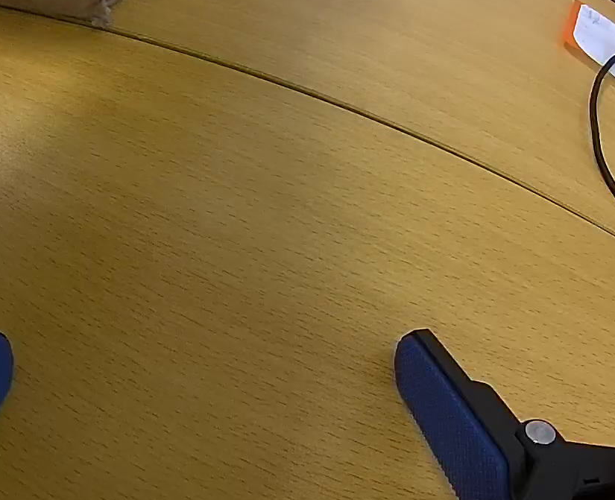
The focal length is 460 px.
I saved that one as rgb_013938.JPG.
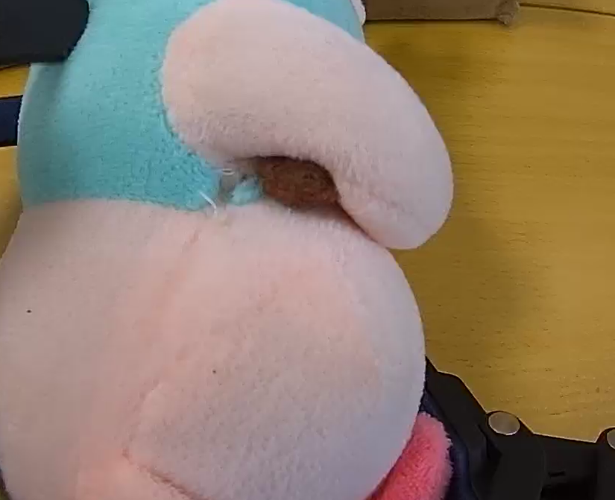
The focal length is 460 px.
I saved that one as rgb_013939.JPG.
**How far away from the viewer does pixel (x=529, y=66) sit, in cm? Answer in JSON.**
{"value_cm": 16.4}

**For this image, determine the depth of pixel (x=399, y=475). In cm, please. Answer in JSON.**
{"value_cm": 7.2}

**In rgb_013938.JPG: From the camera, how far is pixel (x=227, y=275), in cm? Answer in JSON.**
{"value_cm": 12.4}

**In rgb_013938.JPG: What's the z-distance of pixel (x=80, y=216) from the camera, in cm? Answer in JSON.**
{"value_cm": 12.4}

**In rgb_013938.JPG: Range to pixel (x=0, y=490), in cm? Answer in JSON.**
{"value_cm": 8.3}

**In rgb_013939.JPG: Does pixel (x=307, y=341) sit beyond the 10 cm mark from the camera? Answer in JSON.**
{"value": false}

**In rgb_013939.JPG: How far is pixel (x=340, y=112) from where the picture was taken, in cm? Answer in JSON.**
{"value_cm": 6.4}

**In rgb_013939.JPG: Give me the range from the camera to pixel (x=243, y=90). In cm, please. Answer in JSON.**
{"value_cm": 6.4}

